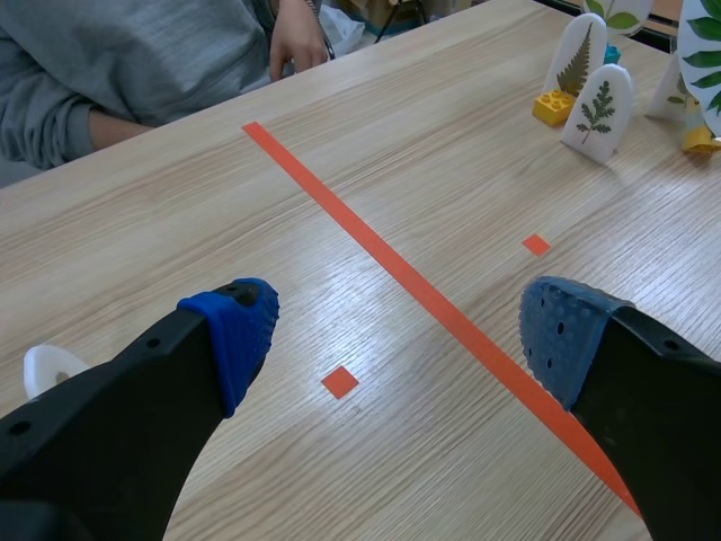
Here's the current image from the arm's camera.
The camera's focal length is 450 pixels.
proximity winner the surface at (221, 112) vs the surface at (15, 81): surface at (221, 112)
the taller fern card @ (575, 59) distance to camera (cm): 47.6
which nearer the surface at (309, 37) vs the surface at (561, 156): surface at (561, 156)
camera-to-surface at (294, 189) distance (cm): 45.0
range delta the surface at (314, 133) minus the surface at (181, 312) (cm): 41.2
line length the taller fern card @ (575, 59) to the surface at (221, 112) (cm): 41.0
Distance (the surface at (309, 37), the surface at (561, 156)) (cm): 40.2
